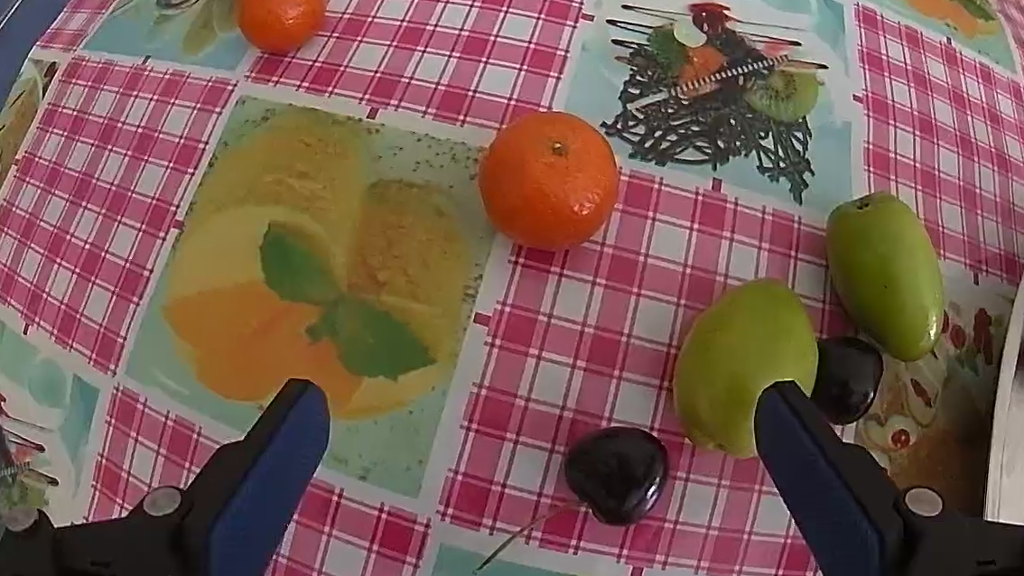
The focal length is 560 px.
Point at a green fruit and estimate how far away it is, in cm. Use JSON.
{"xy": [754, 339], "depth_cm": 13.2}
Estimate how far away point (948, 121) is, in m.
0.200
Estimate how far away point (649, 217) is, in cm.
17.9
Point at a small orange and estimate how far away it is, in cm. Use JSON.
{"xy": [548, 181], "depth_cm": 14.7}
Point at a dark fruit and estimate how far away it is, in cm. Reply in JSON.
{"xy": [619, 470], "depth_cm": 13.2}
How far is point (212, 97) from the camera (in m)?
0.190
